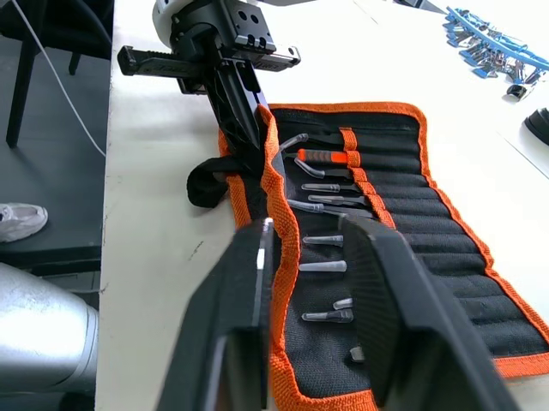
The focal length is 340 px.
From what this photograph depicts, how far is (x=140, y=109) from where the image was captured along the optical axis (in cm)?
22.5

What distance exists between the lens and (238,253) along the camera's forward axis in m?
0.073

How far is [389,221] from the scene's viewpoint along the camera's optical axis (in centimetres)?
20.9

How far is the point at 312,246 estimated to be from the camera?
18.7 cm

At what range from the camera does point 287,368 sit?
0.131 meters

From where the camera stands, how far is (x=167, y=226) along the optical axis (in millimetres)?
173

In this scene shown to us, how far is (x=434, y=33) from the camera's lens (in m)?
0.570

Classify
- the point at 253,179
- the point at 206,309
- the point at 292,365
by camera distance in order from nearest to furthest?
the point at 206,309, the point at 292,365, the point at 253,179

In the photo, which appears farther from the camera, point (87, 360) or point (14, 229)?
point (14, 229)

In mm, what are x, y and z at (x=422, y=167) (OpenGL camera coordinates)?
(112, 28, -254)

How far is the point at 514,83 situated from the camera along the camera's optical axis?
0.475 metres

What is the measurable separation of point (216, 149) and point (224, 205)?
45 mm

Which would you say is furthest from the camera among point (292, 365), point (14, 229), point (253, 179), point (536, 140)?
point (14, 229)

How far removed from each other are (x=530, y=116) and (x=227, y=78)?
0.384m

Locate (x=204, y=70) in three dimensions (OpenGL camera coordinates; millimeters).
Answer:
(-43, 80, -199)

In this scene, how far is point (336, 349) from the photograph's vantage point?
5.77 inches

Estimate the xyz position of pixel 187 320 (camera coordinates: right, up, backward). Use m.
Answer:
(-0.016, -0.022, -0.061)

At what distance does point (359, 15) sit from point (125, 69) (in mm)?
470

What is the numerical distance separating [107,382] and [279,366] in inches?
2.51

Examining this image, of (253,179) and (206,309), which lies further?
(253,179)

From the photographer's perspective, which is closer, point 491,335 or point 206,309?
point 206,309

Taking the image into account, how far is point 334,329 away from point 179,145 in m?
0.138

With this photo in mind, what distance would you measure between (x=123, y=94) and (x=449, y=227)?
0.241m
